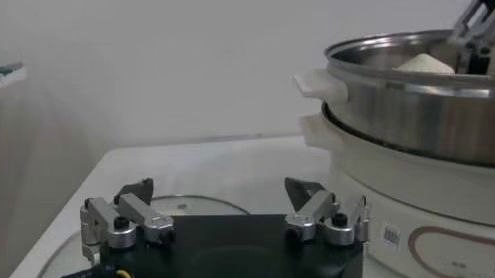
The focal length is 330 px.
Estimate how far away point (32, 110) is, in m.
0.741
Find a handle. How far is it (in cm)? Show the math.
Location: (321, 86)
Endpoints: (297, 86), (346, 86)
Span in the image = 346 - 297 = 49 px
True span ≈ 5.1 cm
Depth = focal length * true span / span in the image = 330 * 5.1 / 49 = 34.3 cm
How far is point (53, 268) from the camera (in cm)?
40.1
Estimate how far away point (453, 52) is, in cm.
45.3
